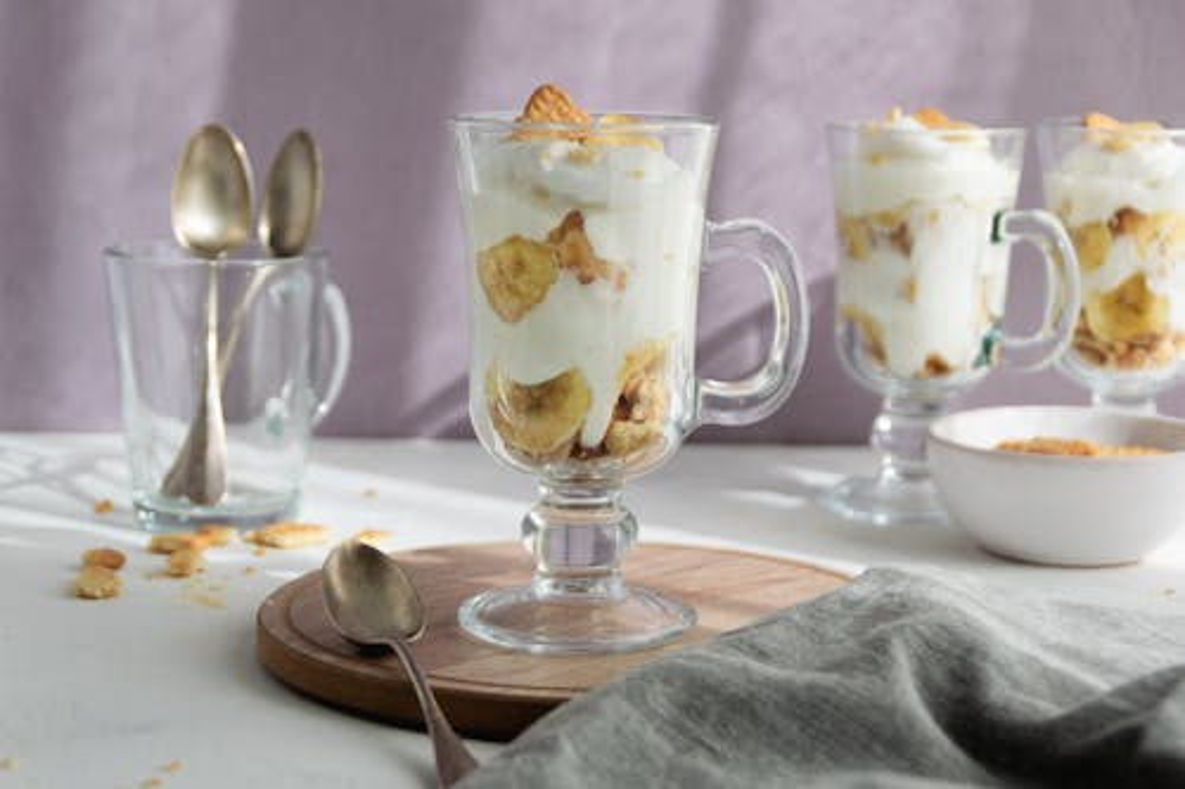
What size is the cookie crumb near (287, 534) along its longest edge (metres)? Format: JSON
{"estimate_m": 0.029}
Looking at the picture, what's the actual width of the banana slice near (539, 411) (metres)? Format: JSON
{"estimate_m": 0.029}
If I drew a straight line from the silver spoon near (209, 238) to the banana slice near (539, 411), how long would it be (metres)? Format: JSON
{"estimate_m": 0.221}
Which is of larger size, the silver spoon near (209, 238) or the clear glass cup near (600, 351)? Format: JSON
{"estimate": "clear glass cup"}
